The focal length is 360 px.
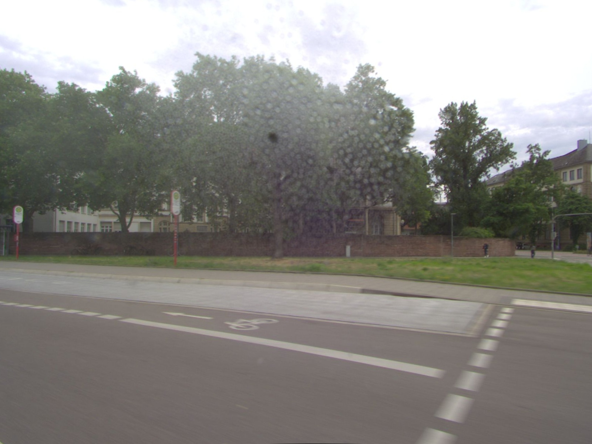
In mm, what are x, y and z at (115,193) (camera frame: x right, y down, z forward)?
(-15540, -2324, 32270)

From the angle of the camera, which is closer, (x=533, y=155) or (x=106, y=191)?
(x=106, y=191)

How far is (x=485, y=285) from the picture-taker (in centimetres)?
1057

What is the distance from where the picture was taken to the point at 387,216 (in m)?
51.8

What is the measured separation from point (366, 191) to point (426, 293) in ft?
109

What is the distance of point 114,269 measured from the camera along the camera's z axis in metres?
17.1

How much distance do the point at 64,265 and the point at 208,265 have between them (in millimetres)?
8611

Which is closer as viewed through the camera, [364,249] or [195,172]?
[195,172]

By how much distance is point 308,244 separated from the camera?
123 feet

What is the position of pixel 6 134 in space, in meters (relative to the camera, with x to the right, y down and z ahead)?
(-27.99, -8.13, 36.84)

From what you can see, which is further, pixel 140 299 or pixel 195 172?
pixel 195 172

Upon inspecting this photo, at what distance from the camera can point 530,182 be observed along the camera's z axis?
5136 cm

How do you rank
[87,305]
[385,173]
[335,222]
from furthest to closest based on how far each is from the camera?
[335,222], [385,173], [87,305]

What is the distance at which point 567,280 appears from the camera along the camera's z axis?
1276 centimetres

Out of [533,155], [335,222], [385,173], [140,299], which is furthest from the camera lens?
[533,155]

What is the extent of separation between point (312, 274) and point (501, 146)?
47970mm

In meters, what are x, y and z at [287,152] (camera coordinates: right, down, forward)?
(-0.39, -3.32, 18.22)

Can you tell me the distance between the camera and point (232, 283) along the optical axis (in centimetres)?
1189

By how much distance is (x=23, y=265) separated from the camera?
801 inches

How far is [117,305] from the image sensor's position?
8.80 meters

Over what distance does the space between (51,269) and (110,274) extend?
15.5ft

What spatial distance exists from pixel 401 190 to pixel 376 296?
26714 millimetres

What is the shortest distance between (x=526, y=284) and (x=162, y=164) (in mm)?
30906
